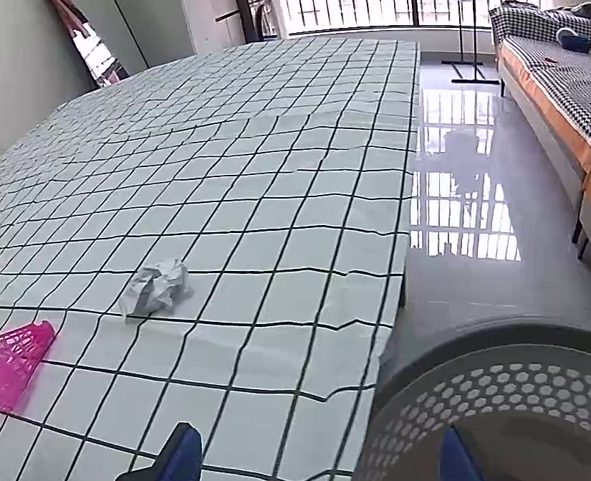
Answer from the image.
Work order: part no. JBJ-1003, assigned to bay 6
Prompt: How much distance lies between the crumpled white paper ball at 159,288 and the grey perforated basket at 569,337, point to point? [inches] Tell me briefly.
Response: Roughly 10.6 inches.

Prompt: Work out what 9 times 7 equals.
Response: 9 times 7 equals 63.

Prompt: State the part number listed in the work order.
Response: The part number listed is JBJ-1003.

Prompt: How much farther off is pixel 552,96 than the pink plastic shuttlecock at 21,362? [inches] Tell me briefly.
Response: Something like 44.2 inches.

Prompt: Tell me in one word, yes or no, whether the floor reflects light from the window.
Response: Yes

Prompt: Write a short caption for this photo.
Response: A few small items lie on a long cloth-covered table beside a perforated basket in a bright room.

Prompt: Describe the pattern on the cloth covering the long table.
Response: Dark grid lines on white

